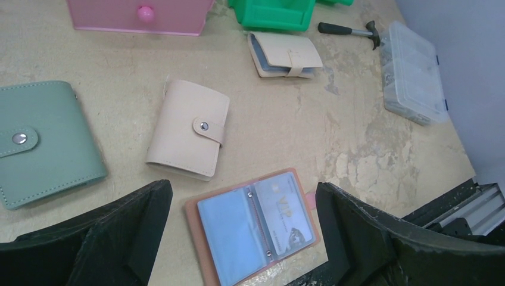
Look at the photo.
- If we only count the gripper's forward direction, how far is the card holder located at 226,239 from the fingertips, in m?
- 0.030 metres ahead.
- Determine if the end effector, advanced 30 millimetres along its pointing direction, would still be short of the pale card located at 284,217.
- Yes.
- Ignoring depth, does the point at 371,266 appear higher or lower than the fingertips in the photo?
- The point at 371,266 is lower in the photo.
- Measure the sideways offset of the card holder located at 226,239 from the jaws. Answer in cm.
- 2.5 centimetres left, approximately.
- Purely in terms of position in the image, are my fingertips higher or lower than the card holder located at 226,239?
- The fingertips are higher in the image.
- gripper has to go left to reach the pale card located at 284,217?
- No.
